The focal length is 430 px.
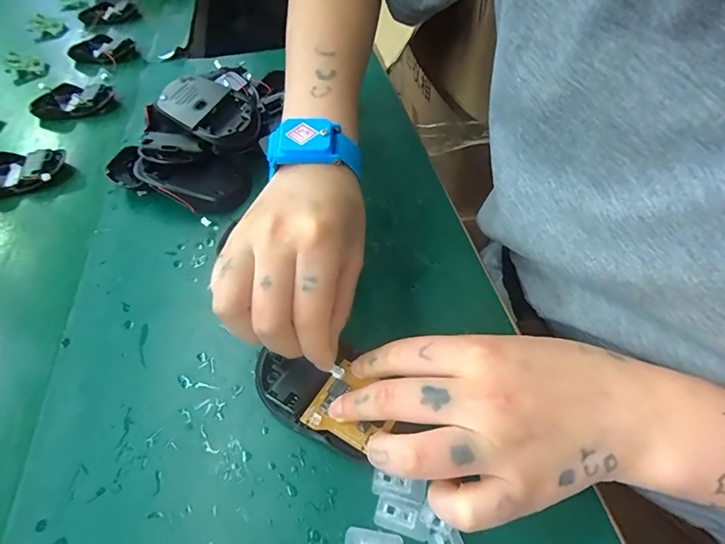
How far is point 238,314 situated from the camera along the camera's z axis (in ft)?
0.68

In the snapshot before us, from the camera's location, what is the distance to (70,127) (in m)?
0.49

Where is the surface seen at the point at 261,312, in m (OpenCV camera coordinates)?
(-0.048, 0.019, 0.206)

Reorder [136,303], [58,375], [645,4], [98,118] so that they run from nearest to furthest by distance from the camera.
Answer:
[645,4]
[58,375]
[136,303]
[98,118]

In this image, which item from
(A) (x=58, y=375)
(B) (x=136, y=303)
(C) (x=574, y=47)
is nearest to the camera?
(C) (x=574, y=47)

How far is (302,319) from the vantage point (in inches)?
8.35

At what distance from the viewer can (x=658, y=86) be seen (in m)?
0.17

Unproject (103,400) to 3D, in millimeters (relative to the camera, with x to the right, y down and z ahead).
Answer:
(-157, 78, 260)

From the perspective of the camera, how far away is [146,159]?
359 mm

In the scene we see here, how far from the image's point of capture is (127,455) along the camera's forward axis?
23.8cm

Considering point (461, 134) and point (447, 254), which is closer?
point (447, 254)

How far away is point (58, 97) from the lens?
0.50 meters

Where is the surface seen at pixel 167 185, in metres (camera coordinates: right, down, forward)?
(-0.159, -0.071, 0.350)

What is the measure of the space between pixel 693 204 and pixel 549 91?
89 mm

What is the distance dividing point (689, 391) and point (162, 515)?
0.856 ft

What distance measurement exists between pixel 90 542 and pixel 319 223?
7.61 inches

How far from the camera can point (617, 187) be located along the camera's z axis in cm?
20.3

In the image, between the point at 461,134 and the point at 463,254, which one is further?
the point at 461,134

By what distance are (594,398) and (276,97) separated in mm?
351

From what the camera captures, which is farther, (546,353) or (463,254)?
(463,254)

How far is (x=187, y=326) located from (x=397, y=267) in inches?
6.09

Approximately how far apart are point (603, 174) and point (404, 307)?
0.479 ft

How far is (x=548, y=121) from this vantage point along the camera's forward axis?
0.23m
